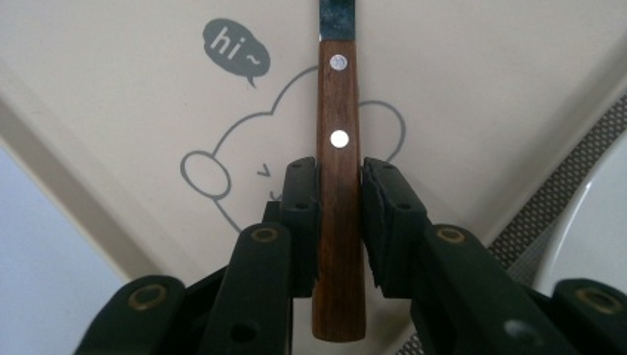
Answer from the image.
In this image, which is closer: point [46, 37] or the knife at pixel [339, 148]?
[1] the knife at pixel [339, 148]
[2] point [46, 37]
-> 1
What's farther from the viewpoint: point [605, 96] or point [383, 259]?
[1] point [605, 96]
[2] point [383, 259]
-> 1
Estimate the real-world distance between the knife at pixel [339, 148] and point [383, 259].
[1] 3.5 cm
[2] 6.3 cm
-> 1
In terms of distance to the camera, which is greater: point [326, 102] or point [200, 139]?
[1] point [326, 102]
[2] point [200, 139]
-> 2
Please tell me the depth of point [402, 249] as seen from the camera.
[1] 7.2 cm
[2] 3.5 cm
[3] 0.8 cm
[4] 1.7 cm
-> 1
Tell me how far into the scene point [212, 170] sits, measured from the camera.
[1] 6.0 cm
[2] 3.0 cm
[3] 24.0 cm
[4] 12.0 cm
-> 4
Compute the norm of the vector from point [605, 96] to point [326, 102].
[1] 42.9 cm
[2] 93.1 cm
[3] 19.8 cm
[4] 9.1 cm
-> 4
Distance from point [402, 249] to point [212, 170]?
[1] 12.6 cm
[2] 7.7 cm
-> 2
